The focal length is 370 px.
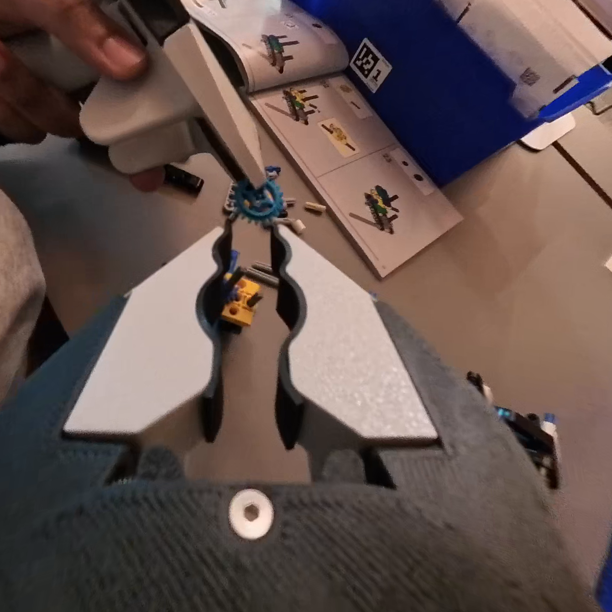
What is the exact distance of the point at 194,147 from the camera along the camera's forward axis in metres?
0.16

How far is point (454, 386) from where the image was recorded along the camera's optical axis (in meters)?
0.08

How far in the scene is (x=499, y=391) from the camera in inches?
12.07

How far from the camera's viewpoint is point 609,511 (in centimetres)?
31.5

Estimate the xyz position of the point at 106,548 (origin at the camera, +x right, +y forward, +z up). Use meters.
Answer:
(-0.026, 0.048, -0.030)

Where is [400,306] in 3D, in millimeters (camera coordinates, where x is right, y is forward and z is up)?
(67, 291, 3)

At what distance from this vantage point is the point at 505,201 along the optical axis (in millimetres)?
404

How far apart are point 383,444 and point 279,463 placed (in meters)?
0.16

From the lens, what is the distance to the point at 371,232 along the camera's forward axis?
298 mm

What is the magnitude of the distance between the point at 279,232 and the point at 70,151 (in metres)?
0.18

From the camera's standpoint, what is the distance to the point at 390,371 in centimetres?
8.1

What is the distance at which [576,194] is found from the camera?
0.47m

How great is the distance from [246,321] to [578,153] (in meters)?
0.54

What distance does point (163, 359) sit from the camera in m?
0.08

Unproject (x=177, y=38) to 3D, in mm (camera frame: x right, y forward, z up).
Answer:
(-47, 118, 99)
